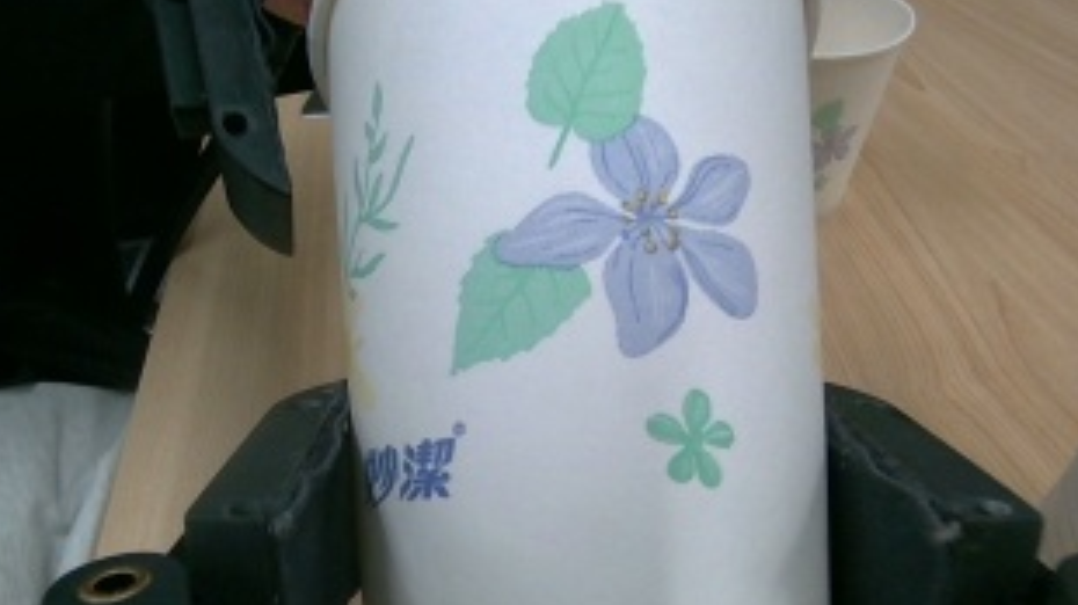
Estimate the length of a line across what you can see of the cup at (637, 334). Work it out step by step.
Physical size ≈ 5.0 cm
Endpoints: (350, 342), (819, 329)
Apparent size = √((819 - 350)² + (342 - 329)²) = 469 px
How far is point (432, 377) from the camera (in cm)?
7.4
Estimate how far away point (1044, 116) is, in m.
0.375
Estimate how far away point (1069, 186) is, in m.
0.336
